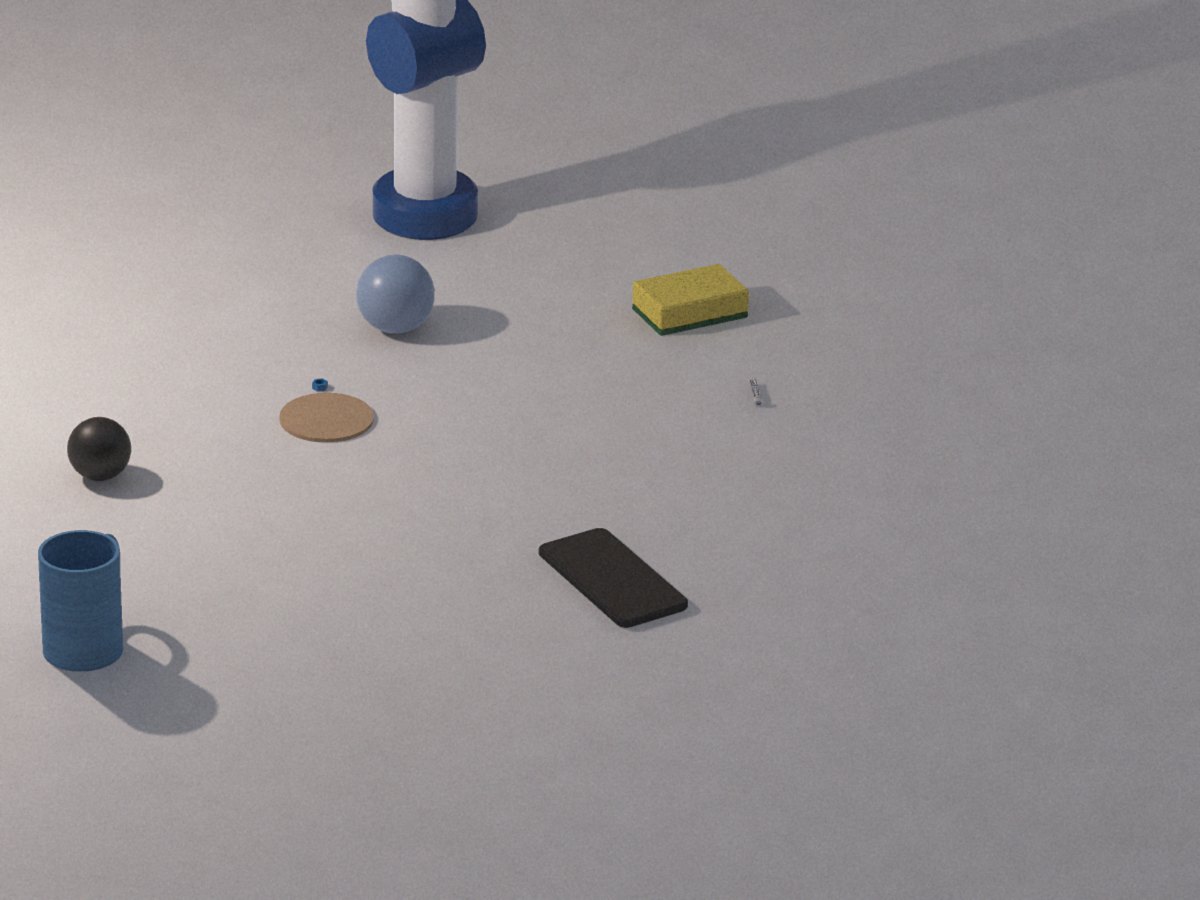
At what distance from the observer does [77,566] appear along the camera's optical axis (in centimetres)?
350.1

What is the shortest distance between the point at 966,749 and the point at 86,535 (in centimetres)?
74.2

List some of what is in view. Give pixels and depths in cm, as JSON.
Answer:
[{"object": "coaster", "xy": [326, 417], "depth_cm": 384.8}, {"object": "sponge", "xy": [690, 299], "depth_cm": 400.8}]

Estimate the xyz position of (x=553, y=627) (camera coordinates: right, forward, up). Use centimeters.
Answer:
(-3.9, 355.5, -14.9)

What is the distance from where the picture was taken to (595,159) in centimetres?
433.5

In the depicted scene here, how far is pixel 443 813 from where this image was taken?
3.315 m

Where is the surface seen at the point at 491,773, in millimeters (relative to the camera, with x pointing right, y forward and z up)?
(-86, 3365, -257)

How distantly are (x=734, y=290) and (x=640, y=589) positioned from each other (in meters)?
0.517

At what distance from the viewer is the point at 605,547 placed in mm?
3654

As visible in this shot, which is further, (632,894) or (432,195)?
(432,195)

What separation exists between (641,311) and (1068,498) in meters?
0.498

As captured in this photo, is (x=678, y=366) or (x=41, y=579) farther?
(x=678, y=366)

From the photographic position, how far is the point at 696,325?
4019mm

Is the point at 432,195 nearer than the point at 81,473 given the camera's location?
No

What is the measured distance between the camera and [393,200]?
4164mm

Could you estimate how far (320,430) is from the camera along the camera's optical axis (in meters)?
3.827

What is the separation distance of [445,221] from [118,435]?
0.556 metres

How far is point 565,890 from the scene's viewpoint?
3.230 metres
